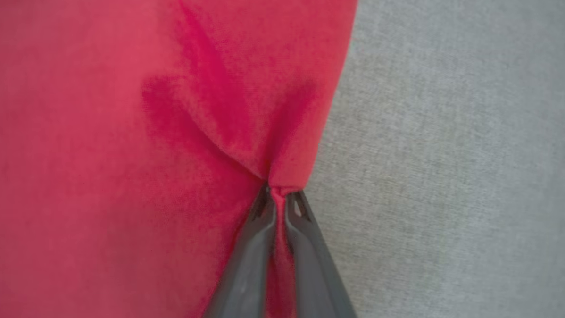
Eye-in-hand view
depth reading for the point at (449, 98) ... 11.9 cm
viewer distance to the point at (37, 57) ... 9.8 cm
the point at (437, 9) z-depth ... 12.3 cm
